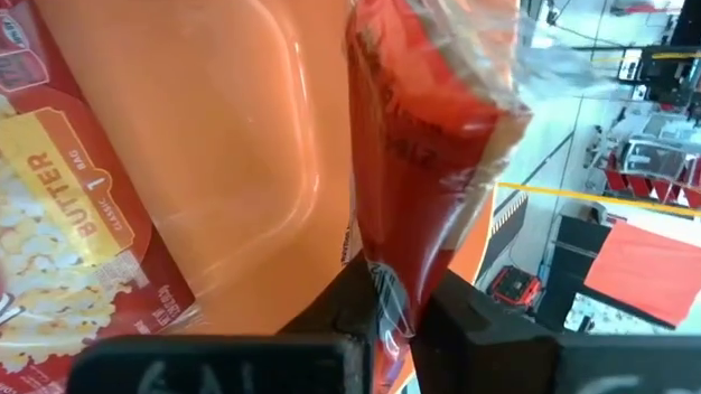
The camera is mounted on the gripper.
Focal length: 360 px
Prompt: How far from the camera would you say pixel 197,142 is? A rough figure will do. Spell it out.
Response: Eighteen centimetres.

Prompt: How far from the camera would you say pixel 607,375 is? A rough figure will do. Spell it out.
Response: Four centimetres.

Prompt: How far from the camera would you say pixel 130,179 is? A rough figure will do. Spell it out.
Response: Sixteen centimetres.

